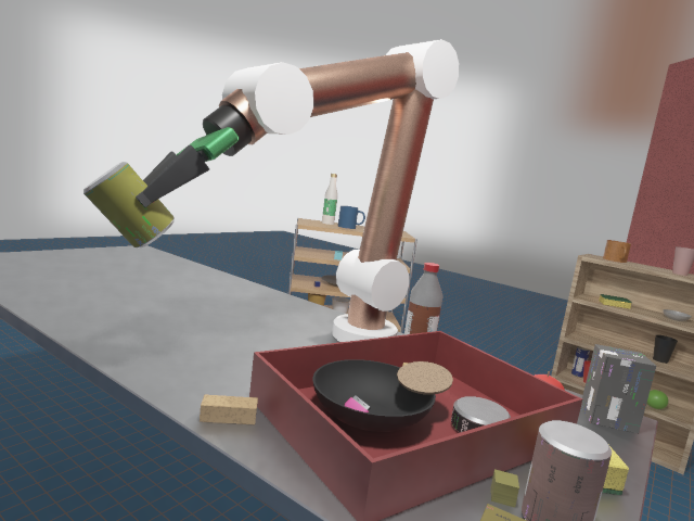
From the viewpoint of this photo, the can near <476, 414> is 28 inches away.
The bottle near <425, 303> sits 38 inches from the camera.
From the can near <476, 414> to the bottle near <425, 303> it is 11 inches.
The camera is separated from the spot at <14, 340> by 88 inches.
As the crow flies, the spot at <162, 214> to the spot at <628, 369> is 31 inches.
